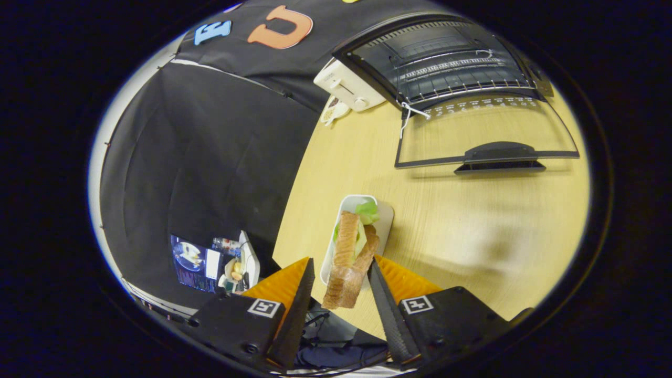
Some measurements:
I'd like the distance from the camera to the small white tray at [385, 218]. I need it in mm. It's 217 millimeters away.
What's the straight distance from the small white tray at [385, 218] over to the spot at pixel [269, 268] in mm? Looks like 906 millimeters.
distance camera the spot at pixel [319, 95]
I need it in mm. I'd say 750 millimeters.
What's the z-distance of the wooden table at [472, 220] from the camera in mm? It's roughly 148 millimeters from the lens.
Which is the far one, the spot at pixel [484, 172] or the spot at pixel [412, 226]? the spot at pixel [412, 226]
Estimate the distance that separates the wooden table at [472, 220] and the spot at pixel [425, 83]. I need it in mm. I'd say 256 millimeters.
Is the spot at pixel [344, 188] located more distant from the camera compared to the spot at pixel [425, 83]? Yes.
Is the spot at pixel [269, 268] at a shallower depth than the spot at pixel [226, 239]? No.
